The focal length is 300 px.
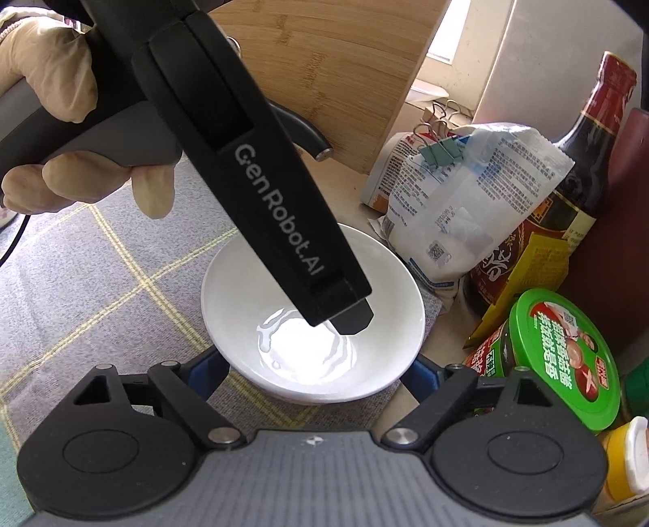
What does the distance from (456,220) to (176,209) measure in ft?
0.795

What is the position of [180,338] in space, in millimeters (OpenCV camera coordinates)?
(-86, 39, 179)

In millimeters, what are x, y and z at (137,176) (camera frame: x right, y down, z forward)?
(-68, -40, 98)

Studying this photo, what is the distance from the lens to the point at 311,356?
0.422ft

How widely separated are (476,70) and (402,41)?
0.563ft

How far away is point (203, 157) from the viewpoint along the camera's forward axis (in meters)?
0.053

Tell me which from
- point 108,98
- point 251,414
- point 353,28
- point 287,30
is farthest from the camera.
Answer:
point 287,30

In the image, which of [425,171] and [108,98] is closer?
[108,98]

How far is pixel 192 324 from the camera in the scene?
0.613 ft

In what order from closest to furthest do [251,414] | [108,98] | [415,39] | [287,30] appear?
[108,98] → [251,414] → [415,39] → [287,30]

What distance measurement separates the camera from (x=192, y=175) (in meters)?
0.299

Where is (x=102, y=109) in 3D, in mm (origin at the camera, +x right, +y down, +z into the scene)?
(-71, -57, 71)

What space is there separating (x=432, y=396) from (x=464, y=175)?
180 mm

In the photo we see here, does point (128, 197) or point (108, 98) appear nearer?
point (108, 98)

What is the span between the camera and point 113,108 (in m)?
0.073

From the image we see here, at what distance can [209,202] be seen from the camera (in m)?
0.271

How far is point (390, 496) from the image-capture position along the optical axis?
0.125ft

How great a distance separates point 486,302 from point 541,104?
200 mm

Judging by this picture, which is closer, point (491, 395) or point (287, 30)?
point (491, 395)

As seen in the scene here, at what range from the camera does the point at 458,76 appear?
0.300 meters

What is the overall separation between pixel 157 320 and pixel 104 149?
0.128 metres

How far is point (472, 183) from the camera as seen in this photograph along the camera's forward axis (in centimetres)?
19.0

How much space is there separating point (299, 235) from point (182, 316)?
154 mm
